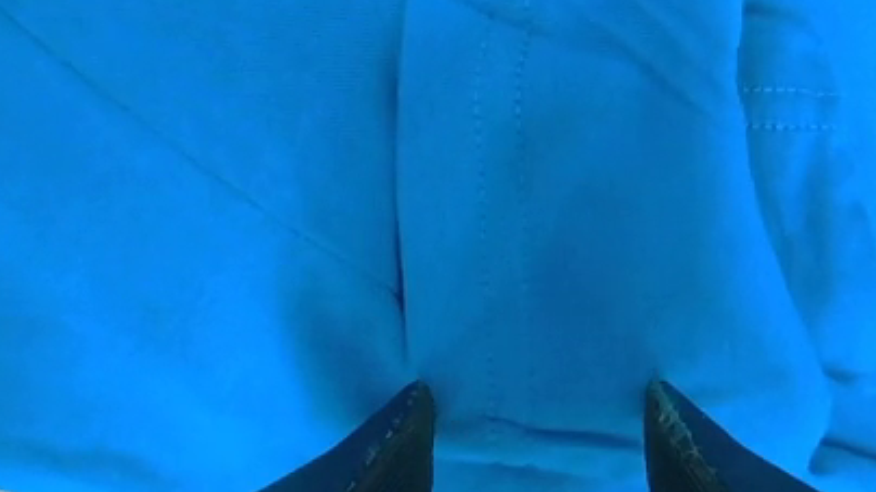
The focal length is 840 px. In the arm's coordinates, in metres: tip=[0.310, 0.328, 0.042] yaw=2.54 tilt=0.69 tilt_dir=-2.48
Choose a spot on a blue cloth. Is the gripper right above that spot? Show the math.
Blue cloth: pixel (298, 98)
Going straight down, the gripper lands at: (538, 409)
Offset right in the picture: about -0.038 m
Offset up in the picture: about 0.055 m
Picture right, in the arm's axes = (cos(yaw), sin(yaw)) = (cos(2.54), sin(2.54)) = (-0.824, 0.566)
Picture up, in the arm's axes = (-sin(yaw), cos(yaw)) = (-0.566, -0.824)
Move = offset right * picture right + offset up * picture up = -0.038 * (-0.824, 0.566) + 0.055 * (-0.566, -0.824) = (0.000, -0.067) m
Target = tip + move = (0.310, 0.328) + (0.000, -0.067) = (0.310, 0.261) m
Length of the move = sqrt(0.000^2 + (-0.067)^2) = 0.067 m
Lined up (within 0.02 m)? 0.067 >= 0.02, so no
